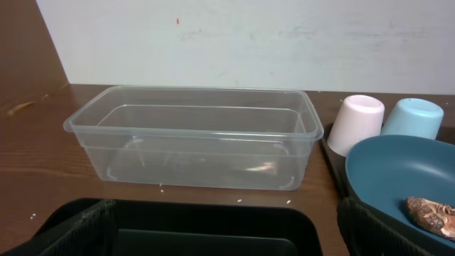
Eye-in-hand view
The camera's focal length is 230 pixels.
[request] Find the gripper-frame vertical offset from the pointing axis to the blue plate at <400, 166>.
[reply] 4.7 inches down
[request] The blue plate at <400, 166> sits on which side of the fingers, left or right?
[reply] Right
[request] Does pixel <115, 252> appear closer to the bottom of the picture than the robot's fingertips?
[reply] Yes
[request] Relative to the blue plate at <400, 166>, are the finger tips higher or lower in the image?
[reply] Lower
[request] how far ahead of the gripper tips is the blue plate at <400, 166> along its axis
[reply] 7.9 inches
